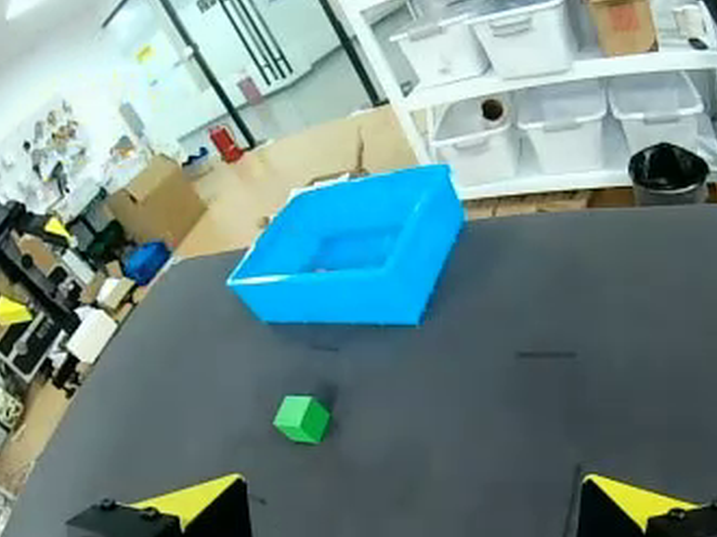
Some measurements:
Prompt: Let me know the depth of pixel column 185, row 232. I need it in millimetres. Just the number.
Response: 3391

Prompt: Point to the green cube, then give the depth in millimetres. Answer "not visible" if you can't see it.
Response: column 302, row 418, 353 millimeters

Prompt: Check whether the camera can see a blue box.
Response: yes

